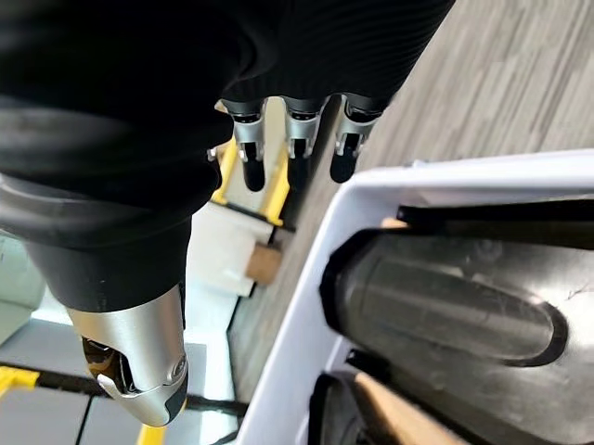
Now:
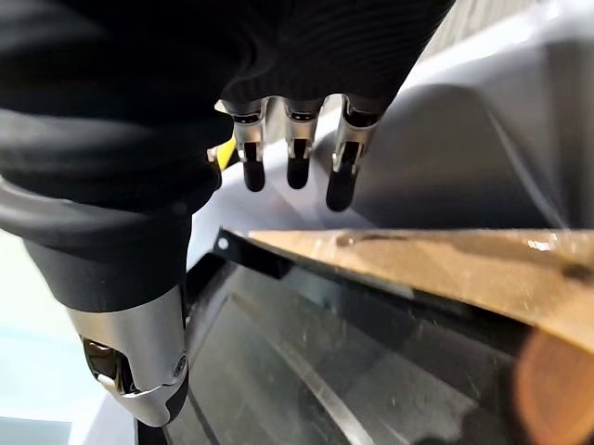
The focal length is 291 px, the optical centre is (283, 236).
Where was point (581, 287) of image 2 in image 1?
out of view
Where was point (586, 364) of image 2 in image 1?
out of view
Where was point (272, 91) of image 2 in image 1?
on the gripper
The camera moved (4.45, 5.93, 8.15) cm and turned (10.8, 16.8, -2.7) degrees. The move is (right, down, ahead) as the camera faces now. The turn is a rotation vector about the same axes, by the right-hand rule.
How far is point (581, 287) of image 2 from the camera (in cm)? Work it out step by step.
In image 1: out of view, so can't triangulate
Estimated depth ≈ 8.9 cm
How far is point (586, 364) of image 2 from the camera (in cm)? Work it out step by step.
In image 1: out of view, so can't triangulate
Estimated depth ≈ 8.4 cm
